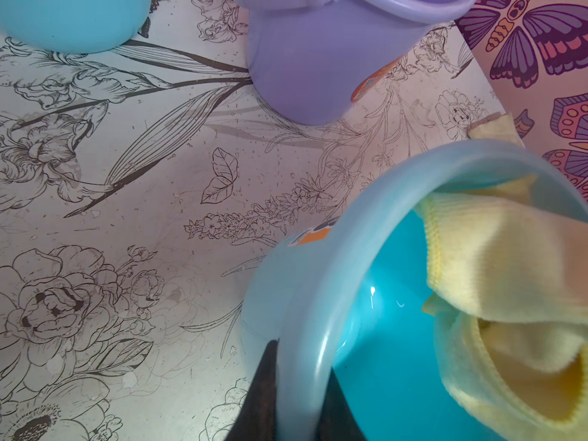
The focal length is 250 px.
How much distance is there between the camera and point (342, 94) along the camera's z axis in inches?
10.54

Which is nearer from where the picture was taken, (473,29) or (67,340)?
(67,340)

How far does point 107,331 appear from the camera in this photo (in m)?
0.219

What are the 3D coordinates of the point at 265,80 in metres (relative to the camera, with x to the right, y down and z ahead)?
(-0.034, -0.154, 0.287)

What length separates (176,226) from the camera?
0.834ft

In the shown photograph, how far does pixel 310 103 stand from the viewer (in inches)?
11.17

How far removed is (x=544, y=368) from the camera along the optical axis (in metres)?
0.106

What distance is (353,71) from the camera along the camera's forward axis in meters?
0.231

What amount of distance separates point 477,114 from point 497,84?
5.35 inches

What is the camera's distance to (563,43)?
0.423m

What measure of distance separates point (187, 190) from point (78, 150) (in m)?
0.105

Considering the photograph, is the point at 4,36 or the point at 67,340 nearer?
the point at 67,340

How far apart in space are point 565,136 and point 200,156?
0.661 metres

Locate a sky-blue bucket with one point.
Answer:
(310, 305)

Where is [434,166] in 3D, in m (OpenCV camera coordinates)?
(0.049, -0.018, 0.085)

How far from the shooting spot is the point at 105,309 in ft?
0.728

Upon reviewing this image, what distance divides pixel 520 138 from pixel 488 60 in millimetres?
171

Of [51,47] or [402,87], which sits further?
[402,87]
